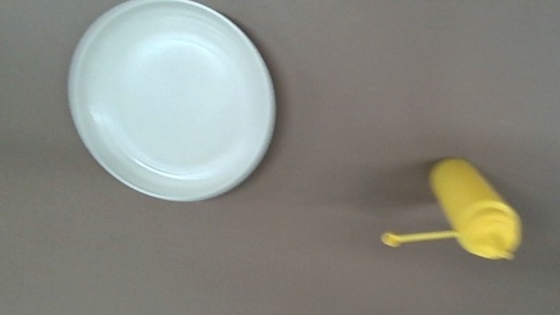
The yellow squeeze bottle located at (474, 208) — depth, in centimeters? 39.1 cm.
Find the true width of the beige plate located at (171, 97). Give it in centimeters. Just about 20.3 cm.
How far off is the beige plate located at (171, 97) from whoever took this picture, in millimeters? About 502 mm.
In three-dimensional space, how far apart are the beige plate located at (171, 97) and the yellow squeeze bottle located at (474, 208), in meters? 0.316 m or so.
